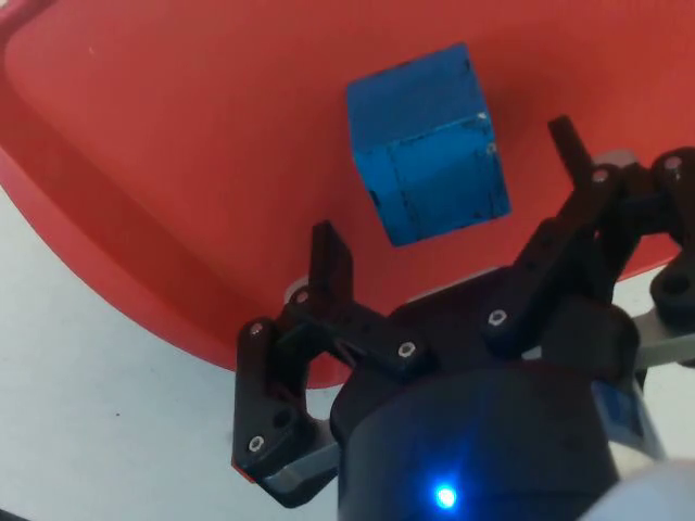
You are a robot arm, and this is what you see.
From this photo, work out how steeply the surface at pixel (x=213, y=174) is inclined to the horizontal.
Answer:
1°
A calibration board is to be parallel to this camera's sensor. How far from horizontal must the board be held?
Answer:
45°
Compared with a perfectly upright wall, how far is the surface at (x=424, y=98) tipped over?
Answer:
2°
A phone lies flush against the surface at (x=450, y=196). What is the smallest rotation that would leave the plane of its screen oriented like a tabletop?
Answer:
3°
